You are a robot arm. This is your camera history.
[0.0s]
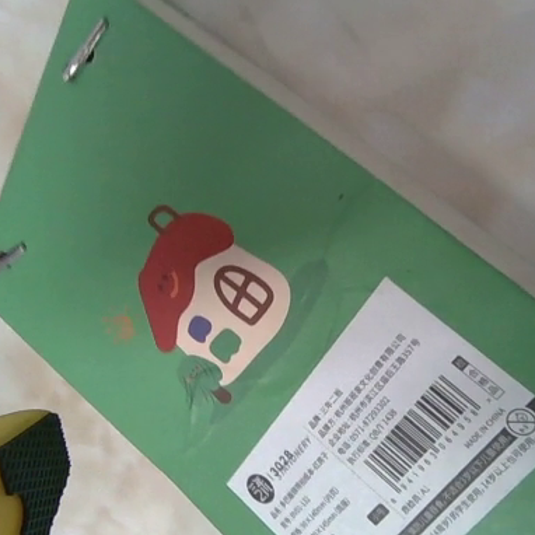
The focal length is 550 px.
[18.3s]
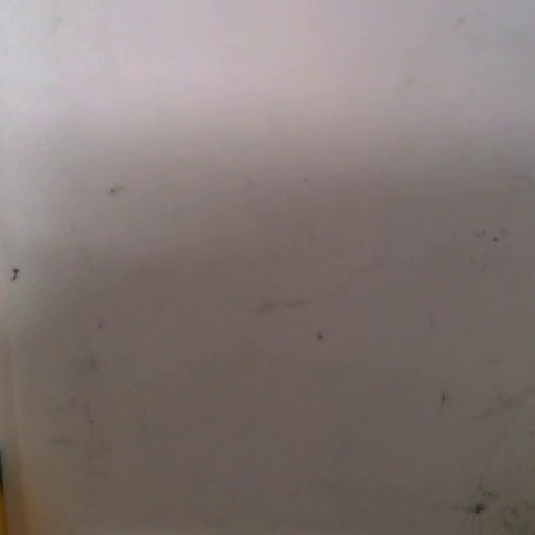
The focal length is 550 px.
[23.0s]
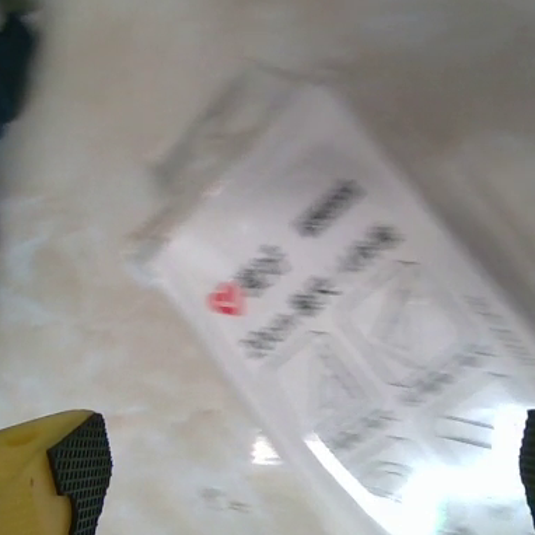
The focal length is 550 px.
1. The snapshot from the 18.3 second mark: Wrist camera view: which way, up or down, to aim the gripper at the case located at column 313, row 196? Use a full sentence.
As shown by the wrist cam, the gripper reaches the case located at column 313, row 196 in aim by moving up.
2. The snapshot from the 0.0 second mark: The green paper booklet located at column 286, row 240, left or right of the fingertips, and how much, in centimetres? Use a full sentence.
The side-to-side move that centers the gripper on the green paper booklet located at column 286, row 240 is 0.6 centimeters left.
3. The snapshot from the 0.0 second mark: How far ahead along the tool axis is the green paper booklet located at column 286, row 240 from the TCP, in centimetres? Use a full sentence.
Moving straight along its axis, the tool tip reaches the level of the green paper booklet located at column 286, row 240 after 2.7 centimeters.
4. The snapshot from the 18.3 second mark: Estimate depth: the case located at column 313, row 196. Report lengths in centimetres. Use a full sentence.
The case located at column 313, row 196 has a depth from the camera of 6.5 centimeters.
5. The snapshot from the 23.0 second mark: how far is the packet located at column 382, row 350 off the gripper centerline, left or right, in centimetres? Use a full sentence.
The lateral shift required before the jaws line up with the packet located at column 382, row 350 is 1.8 centimeters right.
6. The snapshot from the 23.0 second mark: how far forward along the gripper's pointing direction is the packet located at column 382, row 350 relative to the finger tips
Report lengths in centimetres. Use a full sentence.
The forward offset of the packet located at column 382, row 350 from the gripper's fingertips along the gripper's axis is 4.5 centimeters.
